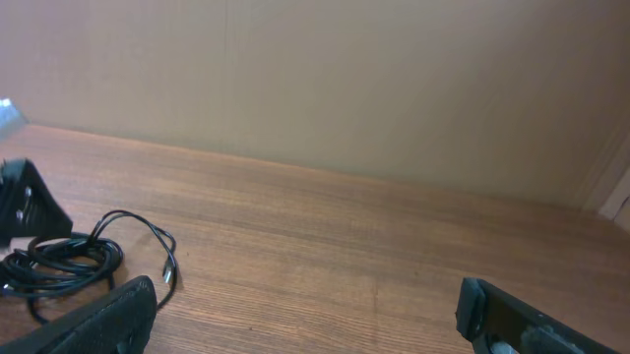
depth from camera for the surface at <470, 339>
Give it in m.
0.090
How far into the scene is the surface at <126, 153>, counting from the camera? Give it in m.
0.583
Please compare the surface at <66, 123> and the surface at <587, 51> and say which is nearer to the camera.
surface at <587, 51>
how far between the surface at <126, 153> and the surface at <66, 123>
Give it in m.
0.199
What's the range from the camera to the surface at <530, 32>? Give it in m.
0.523
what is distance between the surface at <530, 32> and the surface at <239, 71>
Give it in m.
0.501
